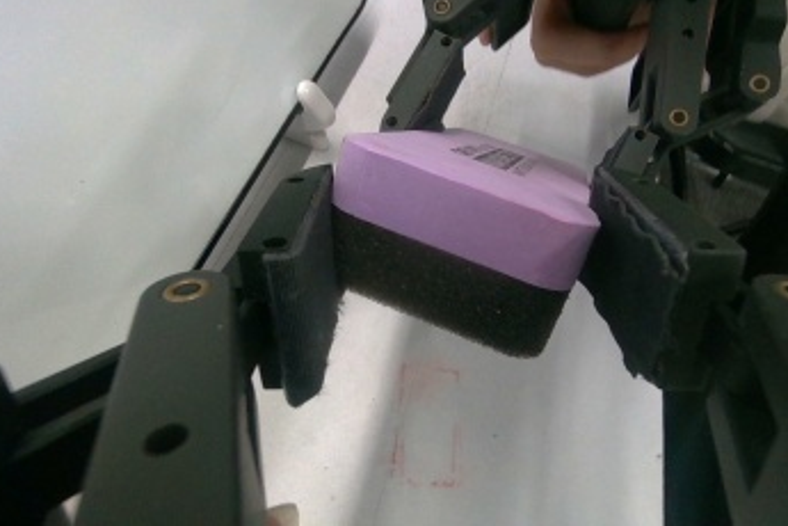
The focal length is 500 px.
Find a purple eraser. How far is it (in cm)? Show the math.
Position in the image: (453, 188)
Edge pixels: (342, 147), (591, 239)
Span in pixels = √((591 - 342)² + (239 - 147)²) = 265 px
True span ≈ 5.3 cm
Depth = focal length · true span / span in pixels = 500 · 5.3 / 265 = 10.0 cm
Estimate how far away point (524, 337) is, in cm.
10.5
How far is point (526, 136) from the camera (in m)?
0.29
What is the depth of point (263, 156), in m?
0.20
